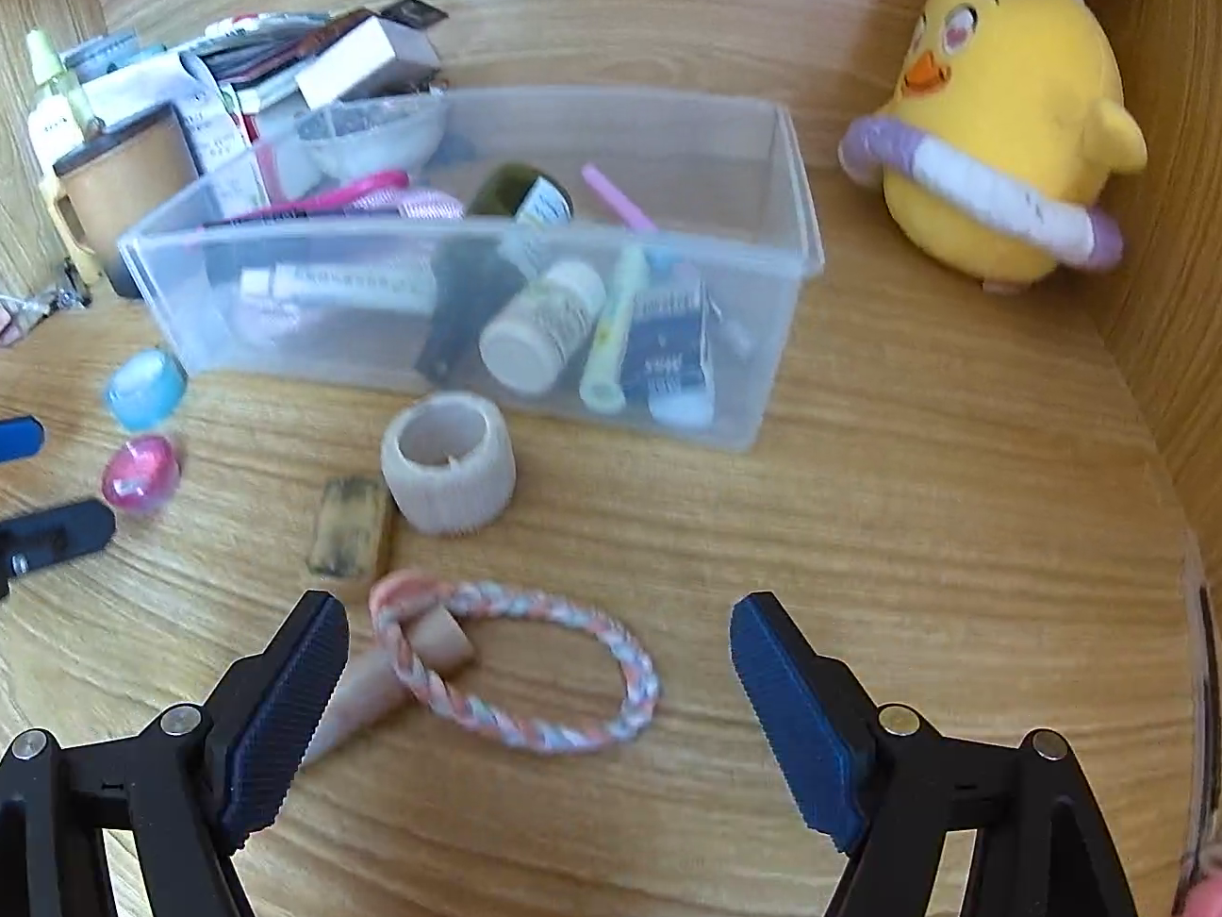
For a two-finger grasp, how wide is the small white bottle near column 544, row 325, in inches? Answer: I'd say 1.0in.
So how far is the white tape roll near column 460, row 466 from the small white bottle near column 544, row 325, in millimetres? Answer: Just about 48mm.
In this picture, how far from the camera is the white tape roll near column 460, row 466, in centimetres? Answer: 15.7cm.
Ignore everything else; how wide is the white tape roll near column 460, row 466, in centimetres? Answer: Something like 3.7cm.
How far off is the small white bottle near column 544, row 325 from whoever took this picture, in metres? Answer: Roughly 0.168m.
